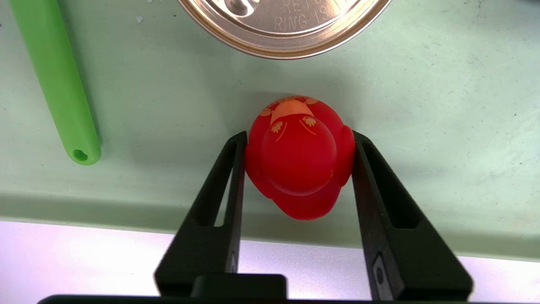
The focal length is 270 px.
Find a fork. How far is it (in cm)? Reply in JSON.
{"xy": [59, 89], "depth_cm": 10.2}
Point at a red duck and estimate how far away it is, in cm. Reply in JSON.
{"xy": [298, 162], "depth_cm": 9.5}
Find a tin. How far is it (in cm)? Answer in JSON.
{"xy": [282, 25], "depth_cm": 7.1}
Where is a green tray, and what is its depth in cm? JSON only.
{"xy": [422, 127], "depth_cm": 12.0}
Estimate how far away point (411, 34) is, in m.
0.10
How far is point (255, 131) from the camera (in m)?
0.11
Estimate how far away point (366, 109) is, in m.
0.12
